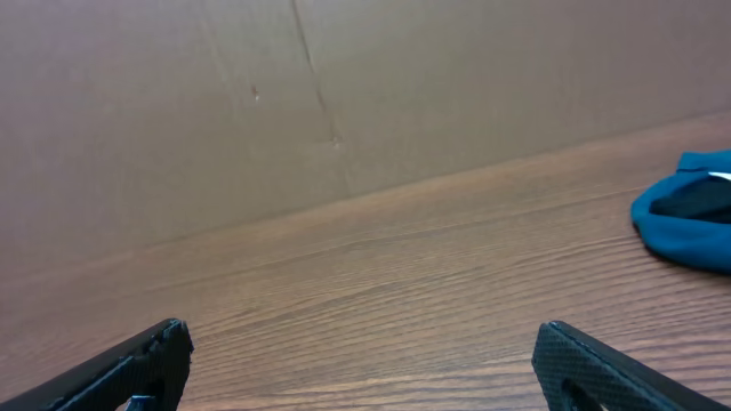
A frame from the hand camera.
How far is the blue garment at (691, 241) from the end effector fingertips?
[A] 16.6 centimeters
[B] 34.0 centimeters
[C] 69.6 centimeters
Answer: B
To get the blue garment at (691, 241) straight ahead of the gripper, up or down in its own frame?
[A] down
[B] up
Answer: A
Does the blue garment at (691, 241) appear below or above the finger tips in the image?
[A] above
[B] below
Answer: A
